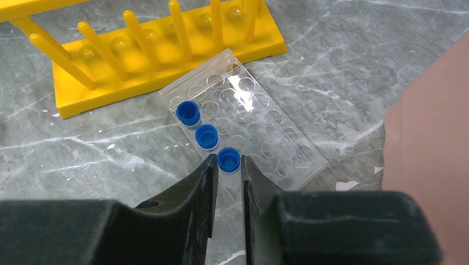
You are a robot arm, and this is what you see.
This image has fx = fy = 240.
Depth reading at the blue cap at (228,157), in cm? 13.2
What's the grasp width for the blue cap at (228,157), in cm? 1.3
